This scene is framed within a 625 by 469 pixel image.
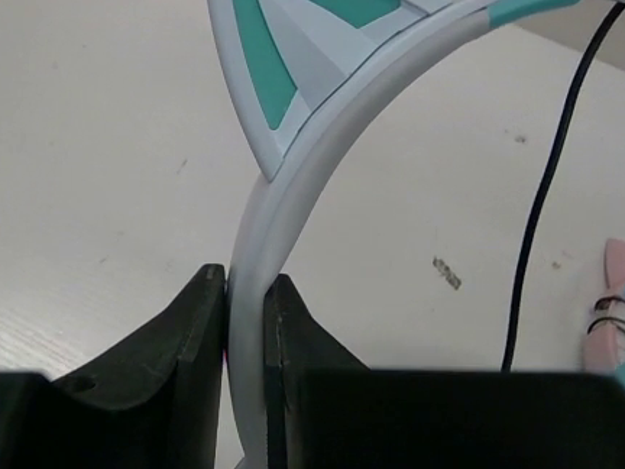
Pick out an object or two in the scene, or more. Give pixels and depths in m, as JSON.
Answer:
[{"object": "cat ear", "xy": [297, 26], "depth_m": 0.117}, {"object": "white-and-teal headband", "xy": [304, 164], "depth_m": 0.124}]

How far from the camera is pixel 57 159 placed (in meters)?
0.454

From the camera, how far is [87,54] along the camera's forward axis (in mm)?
503

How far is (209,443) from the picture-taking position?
0.113m

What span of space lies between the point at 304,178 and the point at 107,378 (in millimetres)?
63

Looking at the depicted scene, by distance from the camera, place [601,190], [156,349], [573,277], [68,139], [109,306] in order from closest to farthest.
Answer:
[156,349]
[109,306]
[68,139]
[573,277]
[601,190]

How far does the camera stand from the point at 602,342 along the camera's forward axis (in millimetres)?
441

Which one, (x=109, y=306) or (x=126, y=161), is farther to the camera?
(x=126, y=161)

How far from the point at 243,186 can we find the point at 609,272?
0.319 metres

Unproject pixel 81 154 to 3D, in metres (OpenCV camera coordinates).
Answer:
(-0.194, -0.067, 0.461)

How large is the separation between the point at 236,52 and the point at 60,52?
457mm

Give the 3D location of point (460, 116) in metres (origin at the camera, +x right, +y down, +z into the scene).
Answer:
(0.141, -0.113, 0.553)

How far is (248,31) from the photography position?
0.116 meters

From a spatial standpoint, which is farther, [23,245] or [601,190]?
[601,190]

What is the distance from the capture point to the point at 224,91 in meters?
0.514

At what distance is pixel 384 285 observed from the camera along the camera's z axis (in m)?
0.466

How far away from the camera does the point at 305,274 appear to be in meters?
0.457

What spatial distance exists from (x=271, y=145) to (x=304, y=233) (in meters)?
0.350
